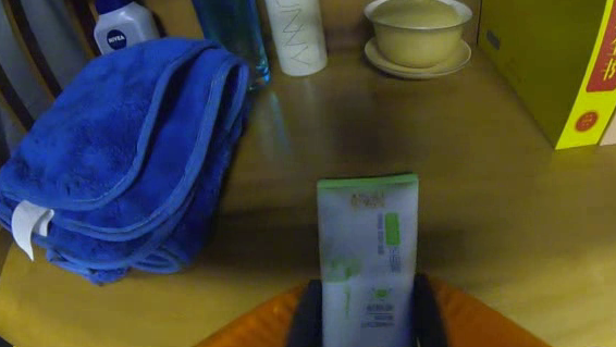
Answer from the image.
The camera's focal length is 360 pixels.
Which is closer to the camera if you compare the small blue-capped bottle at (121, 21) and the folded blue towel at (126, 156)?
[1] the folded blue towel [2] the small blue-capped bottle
1

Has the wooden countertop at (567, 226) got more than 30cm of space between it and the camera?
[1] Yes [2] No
2

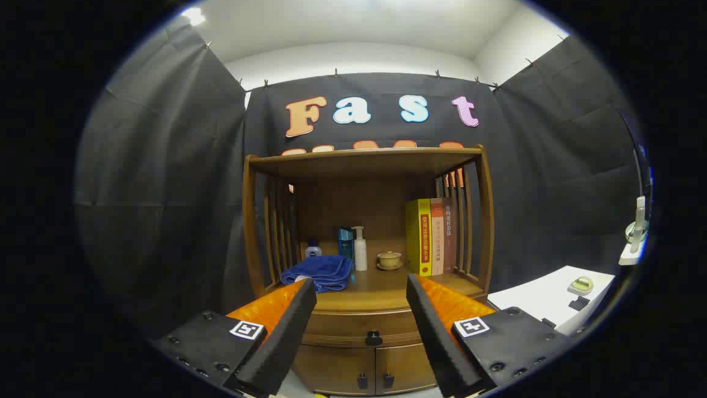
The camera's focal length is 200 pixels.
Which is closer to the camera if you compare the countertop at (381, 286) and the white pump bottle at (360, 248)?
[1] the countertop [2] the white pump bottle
1

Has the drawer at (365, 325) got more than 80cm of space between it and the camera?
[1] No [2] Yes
1

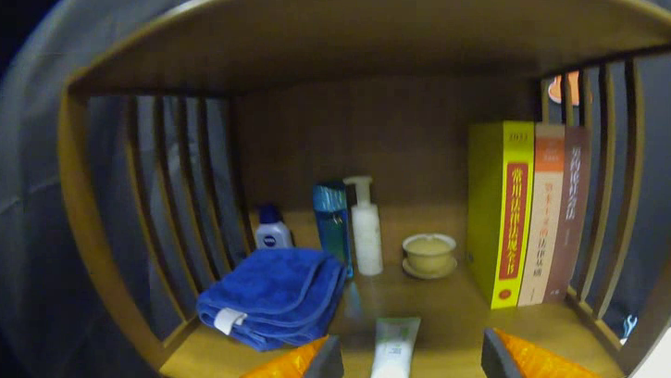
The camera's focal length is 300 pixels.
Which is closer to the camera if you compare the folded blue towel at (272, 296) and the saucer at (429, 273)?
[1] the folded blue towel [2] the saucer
1

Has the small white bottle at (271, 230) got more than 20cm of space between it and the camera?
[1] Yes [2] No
1

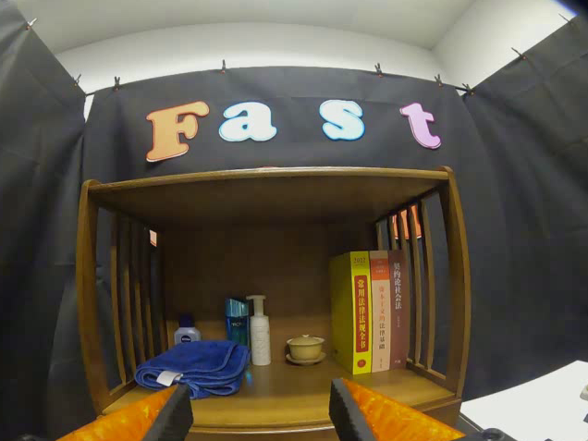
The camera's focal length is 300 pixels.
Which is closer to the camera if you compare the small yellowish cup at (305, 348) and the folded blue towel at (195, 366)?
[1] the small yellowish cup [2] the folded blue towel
2

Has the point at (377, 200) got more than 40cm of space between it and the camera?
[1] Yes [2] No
1

